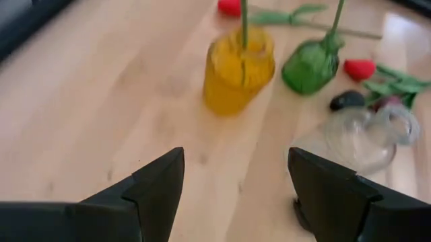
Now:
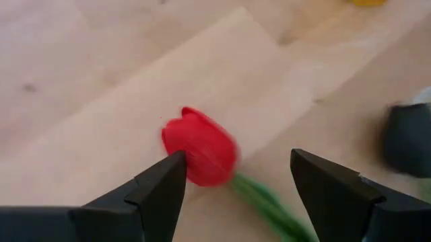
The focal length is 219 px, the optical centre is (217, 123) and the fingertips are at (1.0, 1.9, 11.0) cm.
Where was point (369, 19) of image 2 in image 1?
[240, 125]
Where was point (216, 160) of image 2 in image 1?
out of view
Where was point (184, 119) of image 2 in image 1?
out of view
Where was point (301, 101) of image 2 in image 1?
[232, 197]
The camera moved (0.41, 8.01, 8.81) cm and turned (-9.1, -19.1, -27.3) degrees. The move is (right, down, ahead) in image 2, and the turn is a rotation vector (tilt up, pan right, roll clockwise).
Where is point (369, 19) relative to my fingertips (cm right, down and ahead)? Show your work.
Same point in image 1: (240, 125)
Lens distortion: small
Without the rotation = (240, 125) rotated by (9.1, 19.1, 27.3) degrees = (322, 119)
Shift in y = 119 − 19 = 100 px
Pixels from centre = 119 − 123 = -4 px
Depth = (focal length × move down − pixels from centre × move ahead) ÷ shift = (219 × 8.01 − (-4) × 8.81) ÷ 100 = (1754.19 − (-35.24)) ÷ 100 = 1789.43 ÷ 100 = 17.9 cm
Right of the camera ≈ 12.6 cm
Down from the camera ≈ -8.6 cm
From the fingertips = (right, down, depth) − fingertips = (12.6, -8.6, 17.9) − (1.0, 1.9, 11.0) = (11.6, -10.5, 6.9) cm
Between the fingers? no
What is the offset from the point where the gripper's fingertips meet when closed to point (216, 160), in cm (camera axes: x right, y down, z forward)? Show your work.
Same point in image 1: out of view, so can't triangulate
Depth by eye ≈ 11.6 cm
Right of the camera = (x − centre x) × depth ÷ focal length = (216 − 217) × 11.6 ÷ 219 = -0.1 cm
Down from the camera = (y − centre y) × depth ÷ focal length = (160 − 123) × 11.6 ÷ 219 = 2.0 cm
From the fingertips = (right, down, depth) − fingertips = (-0.1, 2.0, 11.6) − (1.0, 1.9, 11.0) = (-1.1, 0.1, 0.6) cm
Between the fingers? maybe
